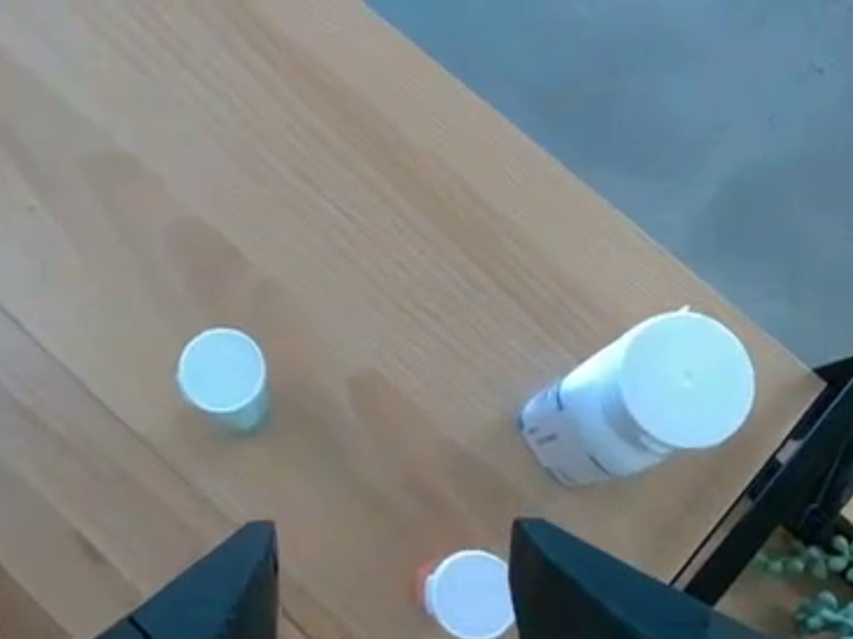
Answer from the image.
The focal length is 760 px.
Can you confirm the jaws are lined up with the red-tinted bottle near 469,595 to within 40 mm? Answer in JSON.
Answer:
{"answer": false}
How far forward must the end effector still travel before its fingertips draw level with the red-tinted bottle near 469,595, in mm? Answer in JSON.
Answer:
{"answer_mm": 93}
